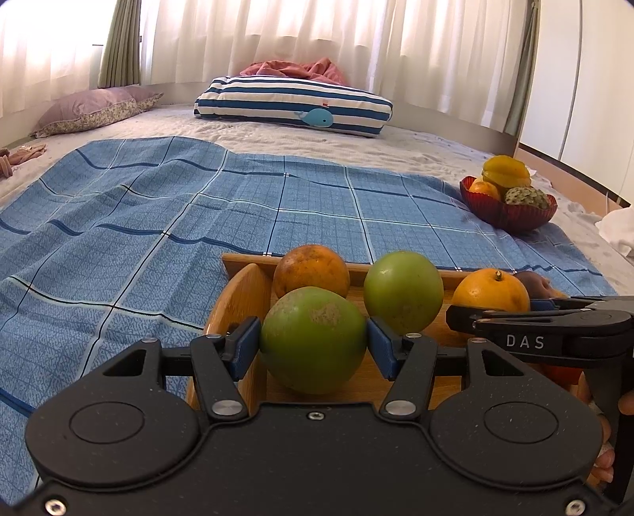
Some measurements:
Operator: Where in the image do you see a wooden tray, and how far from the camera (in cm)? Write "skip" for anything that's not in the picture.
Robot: (x=238, y=294), 18.7 cm
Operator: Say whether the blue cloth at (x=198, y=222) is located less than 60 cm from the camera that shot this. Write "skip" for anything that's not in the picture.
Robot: Yes
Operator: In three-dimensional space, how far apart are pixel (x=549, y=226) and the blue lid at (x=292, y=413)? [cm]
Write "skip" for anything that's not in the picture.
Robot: skip
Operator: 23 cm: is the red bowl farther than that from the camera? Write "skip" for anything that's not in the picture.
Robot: Yes
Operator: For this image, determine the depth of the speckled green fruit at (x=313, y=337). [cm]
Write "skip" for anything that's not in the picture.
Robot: 12.5 cm
